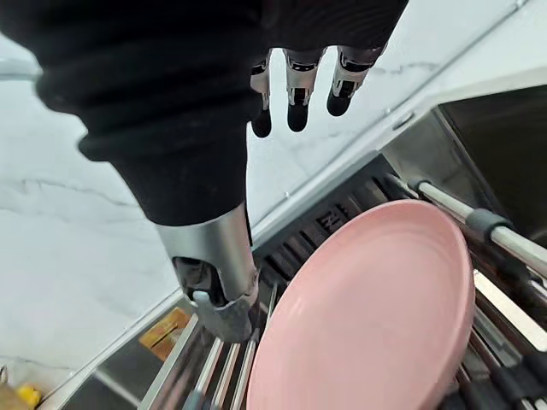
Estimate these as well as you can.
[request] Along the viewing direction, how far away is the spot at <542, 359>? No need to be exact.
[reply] ~3 inches
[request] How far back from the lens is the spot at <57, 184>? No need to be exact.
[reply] ~16 inches
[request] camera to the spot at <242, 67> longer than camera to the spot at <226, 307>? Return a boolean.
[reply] False
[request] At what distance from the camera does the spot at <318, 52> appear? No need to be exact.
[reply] ~4 inches
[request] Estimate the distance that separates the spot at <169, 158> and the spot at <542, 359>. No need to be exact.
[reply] ~4 inches
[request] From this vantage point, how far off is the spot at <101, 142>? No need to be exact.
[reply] ~2 inches
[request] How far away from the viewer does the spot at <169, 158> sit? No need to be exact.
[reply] ~2 inches
